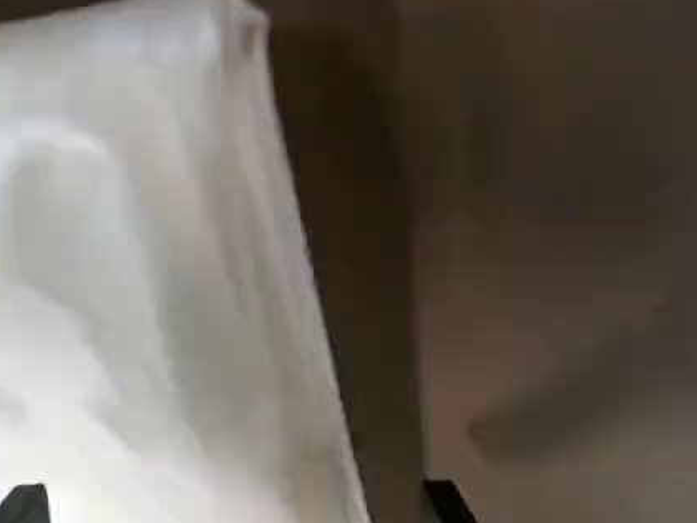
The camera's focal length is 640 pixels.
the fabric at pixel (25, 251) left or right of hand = left
